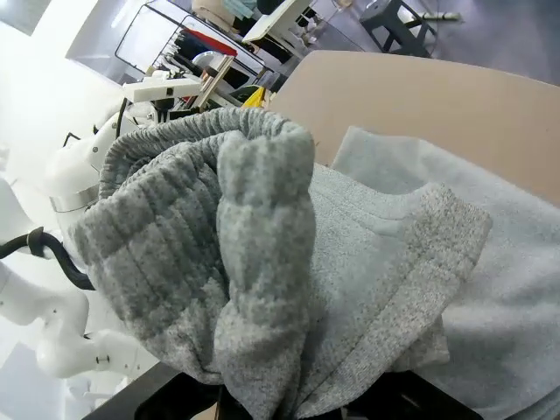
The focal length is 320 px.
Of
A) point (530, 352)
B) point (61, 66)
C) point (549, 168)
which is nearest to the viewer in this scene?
point (530, 352)

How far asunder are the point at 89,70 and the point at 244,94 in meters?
1.973

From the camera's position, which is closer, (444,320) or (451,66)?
(444,320)

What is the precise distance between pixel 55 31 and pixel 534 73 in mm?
4473

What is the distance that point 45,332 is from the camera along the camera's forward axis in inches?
21.70

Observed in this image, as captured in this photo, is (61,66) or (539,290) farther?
(61,66)

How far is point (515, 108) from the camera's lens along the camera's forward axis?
7.49 inches

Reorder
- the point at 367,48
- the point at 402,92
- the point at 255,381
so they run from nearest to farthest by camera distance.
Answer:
the point at 255,381, the point at 402,92, the point at 367,48

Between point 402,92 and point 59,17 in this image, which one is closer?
point 402,92

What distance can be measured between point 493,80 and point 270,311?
0.922ft

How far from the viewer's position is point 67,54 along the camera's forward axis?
2.836m

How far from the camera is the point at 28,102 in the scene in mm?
2890

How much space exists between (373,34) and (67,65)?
3.418m

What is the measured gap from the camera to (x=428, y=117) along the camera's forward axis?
0.270 meters

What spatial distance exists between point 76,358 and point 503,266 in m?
0.768

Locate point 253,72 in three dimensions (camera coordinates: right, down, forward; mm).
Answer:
(-387, -2089, 4189)

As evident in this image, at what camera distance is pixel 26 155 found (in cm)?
318.0

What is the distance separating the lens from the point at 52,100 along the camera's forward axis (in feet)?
9.844

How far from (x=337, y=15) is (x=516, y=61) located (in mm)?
2976

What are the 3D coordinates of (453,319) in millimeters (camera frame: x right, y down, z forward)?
(110, 64, 173)

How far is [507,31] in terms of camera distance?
3.873ft

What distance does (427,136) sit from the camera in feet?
0.860

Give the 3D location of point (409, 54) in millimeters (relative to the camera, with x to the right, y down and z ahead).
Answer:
(838, -1059, 1740)
